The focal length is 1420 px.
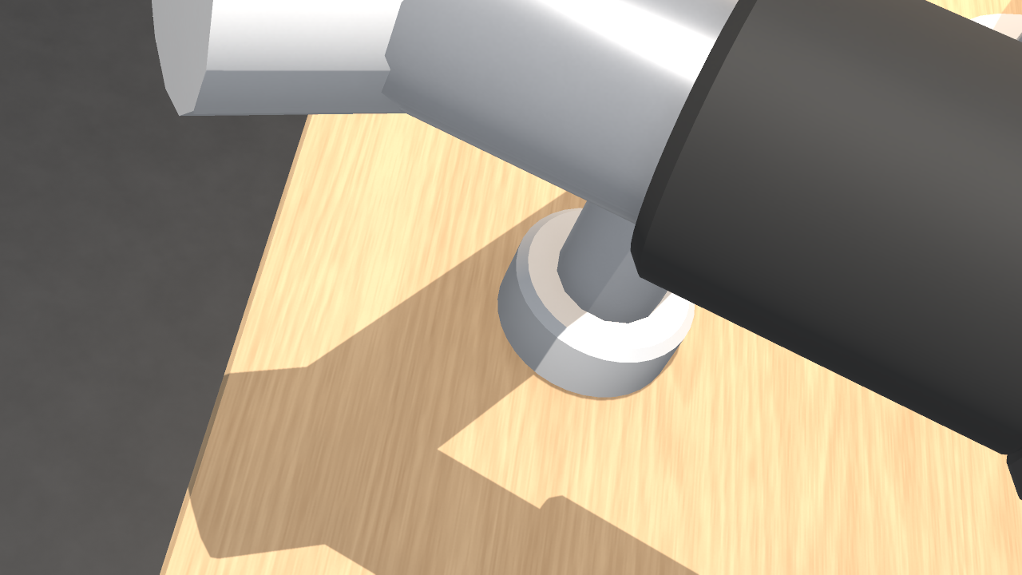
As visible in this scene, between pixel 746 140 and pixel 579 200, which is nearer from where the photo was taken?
pixel 746 140

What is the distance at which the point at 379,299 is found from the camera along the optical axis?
1.955 feet

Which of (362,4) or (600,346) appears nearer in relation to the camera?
(362,4)

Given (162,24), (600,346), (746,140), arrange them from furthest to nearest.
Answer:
1. (600,346)
2. (162,24)
3. (746,140)

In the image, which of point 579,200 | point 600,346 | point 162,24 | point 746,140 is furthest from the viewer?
point 579,200

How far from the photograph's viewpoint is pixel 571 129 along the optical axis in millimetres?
234

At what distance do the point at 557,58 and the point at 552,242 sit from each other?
36.6 centimetres

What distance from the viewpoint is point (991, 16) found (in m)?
0.792

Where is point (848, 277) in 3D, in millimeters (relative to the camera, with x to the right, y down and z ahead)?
(52, -2, 217)

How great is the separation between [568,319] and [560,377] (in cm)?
2.8

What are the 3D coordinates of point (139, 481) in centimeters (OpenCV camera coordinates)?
(-38.5, 20.1, 147.2)

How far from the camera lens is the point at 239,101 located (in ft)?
0.798

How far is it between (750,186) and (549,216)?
391mm

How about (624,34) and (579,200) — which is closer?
(624,34)

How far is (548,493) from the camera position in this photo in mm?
565

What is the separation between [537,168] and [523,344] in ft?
1.134

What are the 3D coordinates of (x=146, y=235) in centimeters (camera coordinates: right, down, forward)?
(-42.5, -6.1, 165.5)

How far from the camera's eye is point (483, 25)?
0.233 meters

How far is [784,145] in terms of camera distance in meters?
0.215

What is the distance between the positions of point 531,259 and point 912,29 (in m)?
0.372

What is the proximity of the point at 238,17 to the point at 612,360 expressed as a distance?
0.364 metres

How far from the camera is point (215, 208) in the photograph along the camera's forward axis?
1.707m

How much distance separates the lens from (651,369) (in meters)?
0.589
